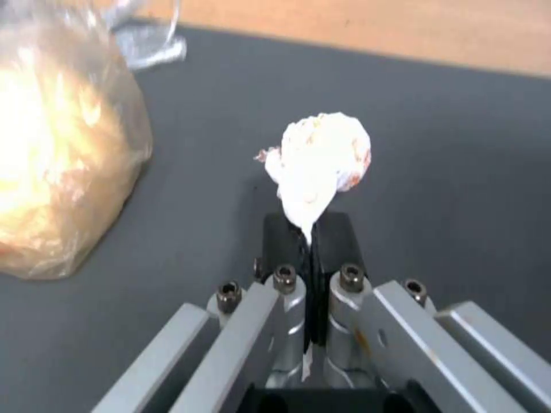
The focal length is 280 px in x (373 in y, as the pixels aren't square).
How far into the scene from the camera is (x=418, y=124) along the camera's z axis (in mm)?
191

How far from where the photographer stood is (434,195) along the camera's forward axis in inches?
6.35

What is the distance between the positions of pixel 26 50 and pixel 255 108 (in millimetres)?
115

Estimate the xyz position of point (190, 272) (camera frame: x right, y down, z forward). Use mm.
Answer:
(-40, 23, 130)

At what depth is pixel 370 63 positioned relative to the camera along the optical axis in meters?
0.22

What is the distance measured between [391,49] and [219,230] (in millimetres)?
191

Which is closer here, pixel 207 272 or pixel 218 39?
pixel 207 272

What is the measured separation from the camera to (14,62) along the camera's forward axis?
0.339 feet

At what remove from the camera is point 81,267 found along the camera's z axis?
12.7cm

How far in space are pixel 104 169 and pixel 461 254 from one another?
0.18 m

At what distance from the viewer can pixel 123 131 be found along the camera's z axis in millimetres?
139

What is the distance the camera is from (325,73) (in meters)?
0.21

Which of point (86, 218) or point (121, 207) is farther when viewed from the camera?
point (121, 207)

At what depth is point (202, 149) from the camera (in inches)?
6.55

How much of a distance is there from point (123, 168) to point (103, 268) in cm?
3.7

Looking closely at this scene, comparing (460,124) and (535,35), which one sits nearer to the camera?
(460,124)

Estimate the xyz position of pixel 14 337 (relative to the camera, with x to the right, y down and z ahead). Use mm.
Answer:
(-105, 40, 112)
